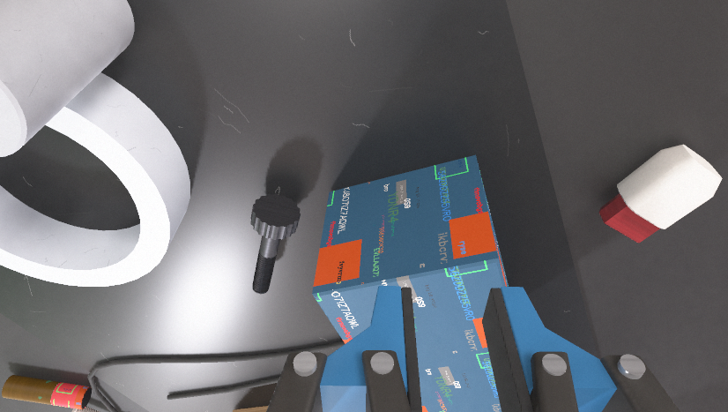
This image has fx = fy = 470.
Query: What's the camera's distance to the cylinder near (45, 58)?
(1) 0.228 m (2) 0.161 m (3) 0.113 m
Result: (3)
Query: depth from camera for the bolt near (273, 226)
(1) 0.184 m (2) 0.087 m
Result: (1)
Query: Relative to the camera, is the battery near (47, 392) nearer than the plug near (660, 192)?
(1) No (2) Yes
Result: (1)
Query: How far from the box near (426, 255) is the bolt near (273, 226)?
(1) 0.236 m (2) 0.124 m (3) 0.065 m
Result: (3)
